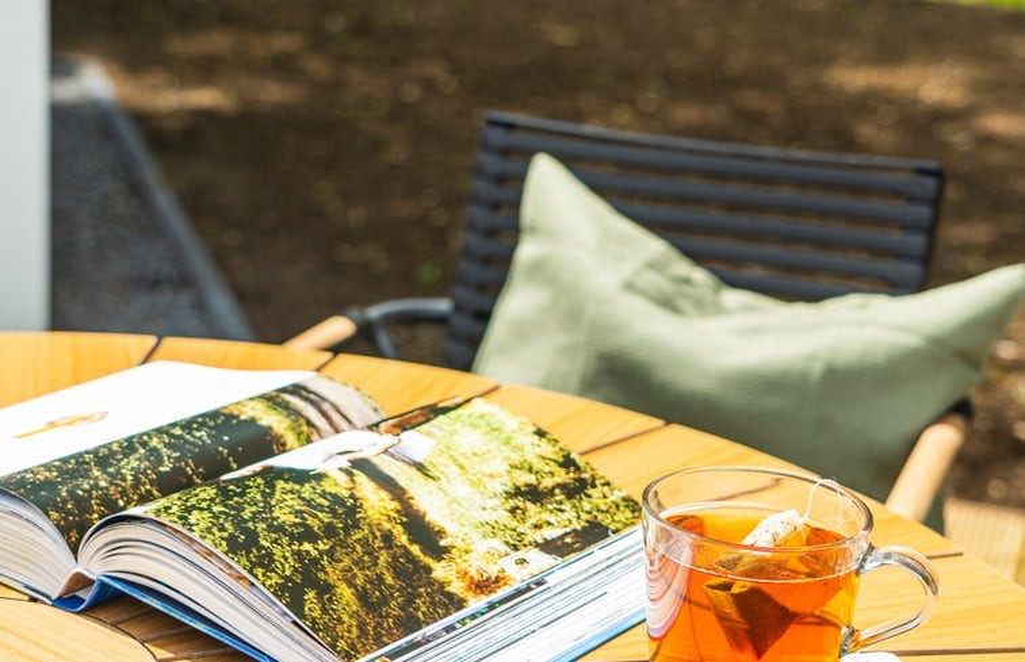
Prompt: Could you tell me the width of the tea bag at pixel x=749, y=599? (Unit: inches) Just the number.
Response: 1.6

Prompt: Could you tell me the width of the glass mug handle at pixel x=895, y=624? (Unit: inches) Just the number.
Response: 1.4

Prompt: What's the overall length of the tea bag at pixel x=749, y=599? (Unit: inches) Just the number.
Response: 2.8

Prompt: Between the outdoor chair at pixel x=703, y=221 and the tea bag at pixel x=749, y=599, what's closest to the camera?
Response: tea bag

